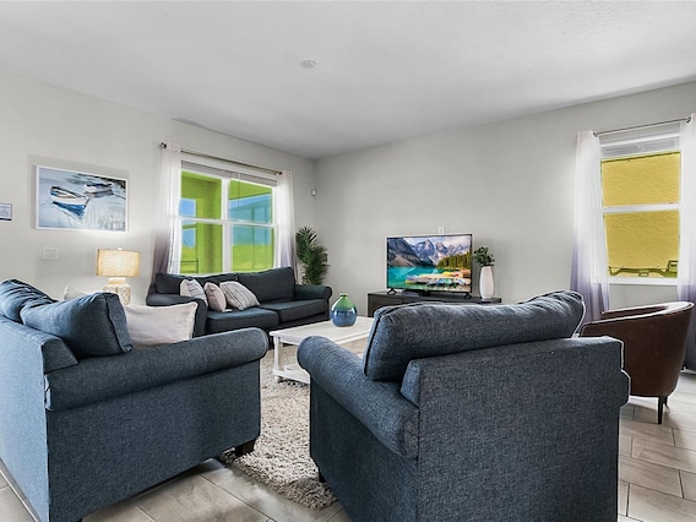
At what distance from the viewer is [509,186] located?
467 centimetres

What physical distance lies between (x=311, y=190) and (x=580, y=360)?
5645 mm

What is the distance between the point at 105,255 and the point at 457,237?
3.67 metres

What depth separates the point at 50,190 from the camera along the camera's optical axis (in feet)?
12.5

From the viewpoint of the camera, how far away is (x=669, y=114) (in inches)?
147

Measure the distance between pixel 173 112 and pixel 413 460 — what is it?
14.8 ft

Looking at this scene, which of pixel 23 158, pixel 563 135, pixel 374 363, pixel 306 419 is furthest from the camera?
pixel 563 135

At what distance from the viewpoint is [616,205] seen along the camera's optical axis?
4086mm

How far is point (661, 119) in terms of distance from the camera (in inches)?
149

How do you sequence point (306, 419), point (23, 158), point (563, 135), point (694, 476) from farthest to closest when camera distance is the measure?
1. point (563, 135)
2. point (23, 158)
3. point (306, 419)
4. point (694, 476)

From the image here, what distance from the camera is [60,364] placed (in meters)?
1.45

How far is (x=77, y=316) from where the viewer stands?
152cm

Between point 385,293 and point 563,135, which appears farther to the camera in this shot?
point 385,293

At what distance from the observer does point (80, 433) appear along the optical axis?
151 centimetres

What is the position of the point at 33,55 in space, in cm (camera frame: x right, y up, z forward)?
(-245, 160, 327)

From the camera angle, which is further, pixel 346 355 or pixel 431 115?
pixel 431 115

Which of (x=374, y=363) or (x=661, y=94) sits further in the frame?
(x=661, y=94)

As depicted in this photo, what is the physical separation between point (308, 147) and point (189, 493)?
4889 millimetres

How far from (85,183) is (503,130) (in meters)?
4.44

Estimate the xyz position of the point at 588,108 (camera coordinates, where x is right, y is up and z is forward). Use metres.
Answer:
(2.48, 1.57, 4.16)

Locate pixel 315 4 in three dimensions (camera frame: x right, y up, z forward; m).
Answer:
(-0.20, 1.58, 2.54)

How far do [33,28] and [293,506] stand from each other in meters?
3.45

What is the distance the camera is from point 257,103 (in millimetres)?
4220
